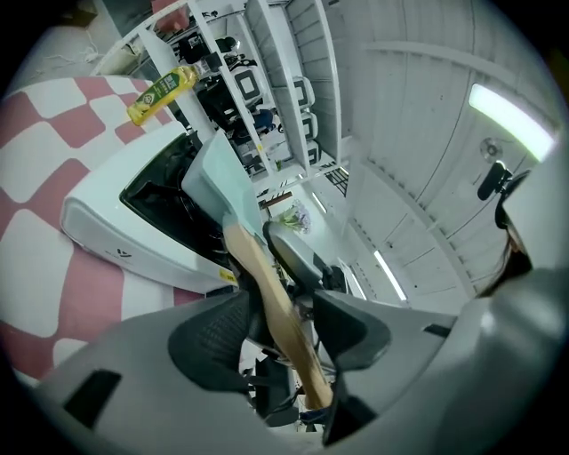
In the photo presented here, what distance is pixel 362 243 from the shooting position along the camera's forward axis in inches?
137.86

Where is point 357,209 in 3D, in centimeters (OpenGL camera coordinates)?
(205.6, 50.3, -341.4)

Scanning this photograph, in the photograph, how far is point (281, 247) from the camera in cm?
11.8

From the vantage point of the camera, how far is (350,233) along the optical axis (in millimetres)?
4264

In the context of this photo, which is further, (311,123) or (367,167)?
(367,167)

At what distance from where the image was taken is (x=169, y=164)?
0.14 m

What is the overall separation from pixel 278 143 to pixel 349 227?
3.59 metres

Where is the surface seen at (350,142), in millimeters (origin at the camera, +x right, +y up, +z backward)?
(1121, 1414, -1880)

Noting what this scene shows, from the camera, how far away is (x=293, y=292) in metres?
0.14

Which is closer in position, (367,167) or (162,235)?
(162,235)

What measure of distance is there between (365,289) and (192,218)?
5652 mm

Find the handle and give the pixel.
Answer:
[275,302]

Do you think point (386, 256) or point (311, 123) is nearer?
point (311, 123)

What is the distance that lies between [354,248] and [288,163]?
3.88 m

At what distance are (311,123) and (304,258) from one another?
1530 mm

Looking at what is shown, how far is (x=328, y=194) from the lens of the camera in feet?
14.56

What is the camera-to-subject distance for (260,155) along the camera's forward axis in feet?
3.80

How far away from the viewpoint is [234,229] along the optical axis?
12.0 centimetres
